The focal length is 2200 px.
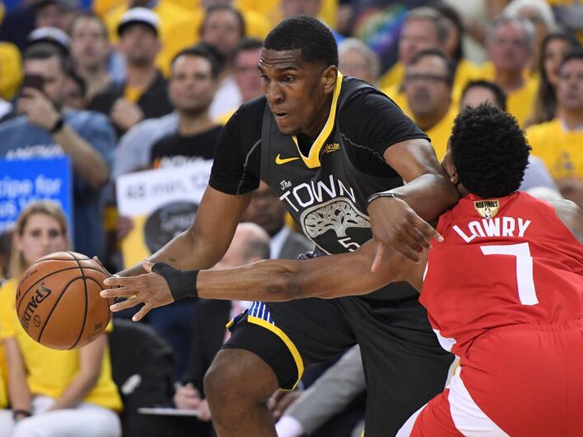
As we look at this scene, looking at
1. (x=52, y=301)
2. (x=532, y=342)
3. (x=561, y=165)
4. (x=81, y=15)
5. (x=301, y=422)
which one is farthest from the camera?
(x=81, y=15)

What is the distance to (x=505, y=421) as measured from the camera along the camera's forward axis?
23.3ft

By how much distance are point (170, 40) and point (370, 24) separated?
90.4 inches

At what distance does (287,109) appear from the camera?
8.52 meters

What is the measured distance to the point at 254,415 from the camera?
8.88m

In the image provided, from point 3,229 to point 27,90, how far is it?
42.3 inches

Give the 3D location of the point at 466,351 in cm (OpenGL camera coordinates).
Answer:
(59, -45, -742)

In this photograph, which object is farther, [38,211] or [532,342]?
[38,211]

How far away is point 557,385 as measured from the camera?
22.9 ft

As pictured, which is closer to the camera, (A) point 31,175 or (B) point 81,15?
(A) point 31,175

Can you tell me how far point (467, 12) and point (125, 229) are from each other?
4965 millimetres

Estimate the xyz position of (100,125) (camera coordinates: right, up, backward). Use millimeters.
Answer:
(-1486, 721, -17149)

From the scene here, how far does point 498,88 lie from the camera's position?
48.8ft

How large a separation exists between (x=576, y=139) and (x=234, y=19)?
5.57m

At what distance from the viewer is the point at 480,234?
292 inches

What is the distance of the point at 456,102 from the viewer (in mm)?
15923

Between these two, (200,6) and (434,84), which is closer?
(434,84)

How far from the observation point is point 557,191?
13195 millimetres

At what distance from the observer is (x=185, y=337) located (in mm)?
15051

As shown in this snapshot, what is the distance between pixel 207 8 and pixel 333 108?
1163 centimetres

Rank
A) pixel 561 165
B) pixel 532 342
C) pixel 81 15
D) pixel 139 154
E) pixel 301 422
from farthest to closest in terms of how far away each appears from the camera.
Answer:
1. pixel 81 15
2. pixel 139 154
3. pixel 561 165
4. pixel 301 422
5. pixel 532 342

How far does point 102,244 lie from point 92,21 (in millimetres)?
4260

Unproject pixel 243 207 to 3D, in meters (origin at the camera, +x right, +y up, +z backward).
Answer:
(-0.21, 0.05, -9.69)
